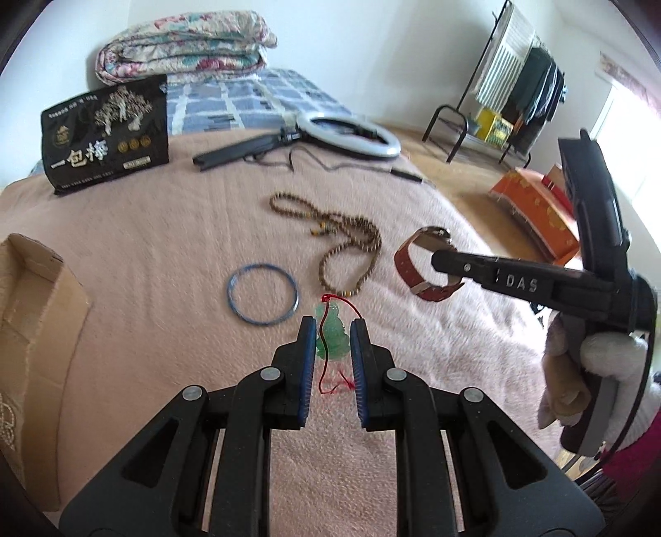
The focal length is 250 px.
How far into the scene is the spot at (324, 217), counting from the camera?
roughly 333 millimetres
Is the spot at (324, 372) nearer than 400 millimetres to the camera or not? (yes/no)
yes
Can you tell me which is farther away, the spot at (170, 177) or the spot at (377, 425)?
the spot at (170, 177)
The spot at (330, 201) — depth?
roughly 363 millimetres
Need the farther of the spot at (228, 310) and the spot at (271, 139) from the camera.
the spot at (271, 139)
